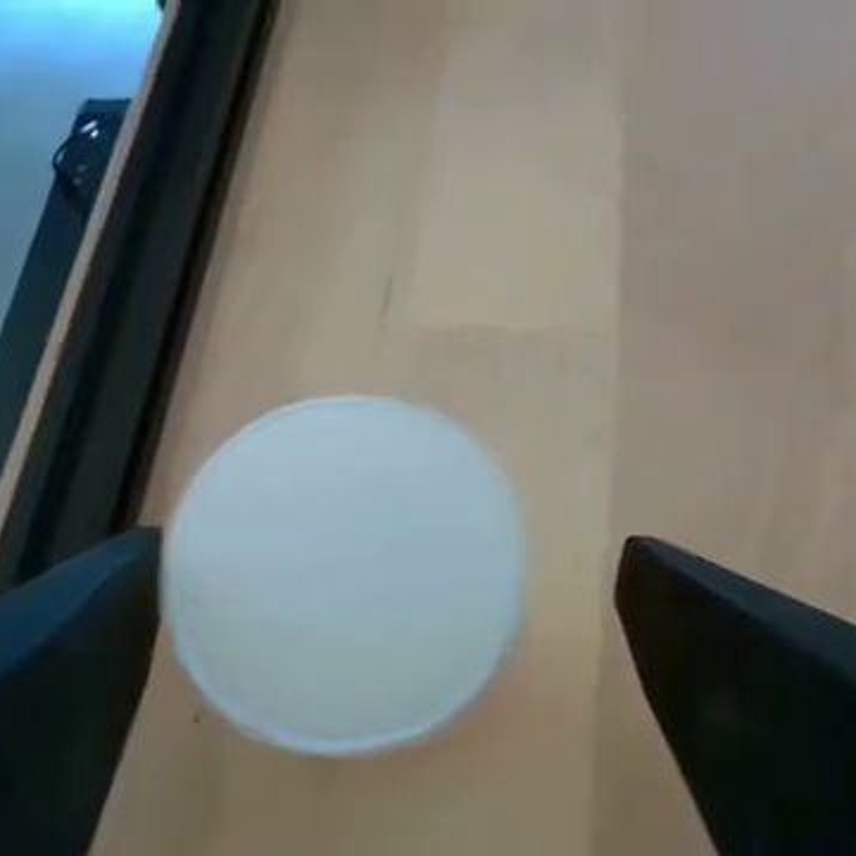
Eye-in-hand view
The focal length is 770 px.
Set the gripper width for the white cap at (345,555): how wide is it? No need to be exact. Around 5 cm, I'd say.
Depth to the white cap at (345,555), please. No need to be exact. Maybe 9 cm.
